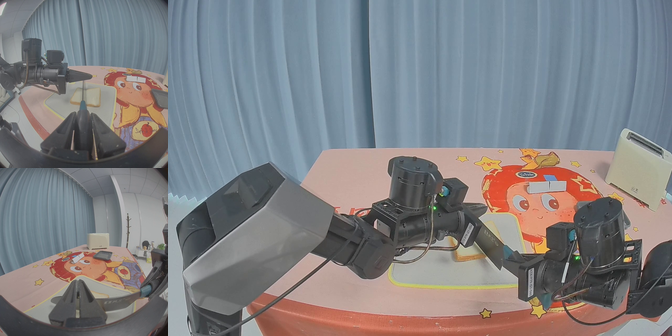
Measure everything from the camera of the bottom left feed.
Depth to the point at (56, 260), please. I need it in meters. 0.350 m
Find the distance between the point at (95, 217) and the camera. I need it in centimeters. 250.3 cm
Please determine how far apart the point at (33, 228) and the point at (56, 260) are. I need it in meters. 0.720 m
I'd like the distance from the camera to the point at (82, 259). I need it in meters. 0.358 m
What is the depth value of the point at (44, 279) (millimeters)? 174 mm
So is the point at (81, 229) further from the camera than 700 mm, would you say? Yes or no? Yes
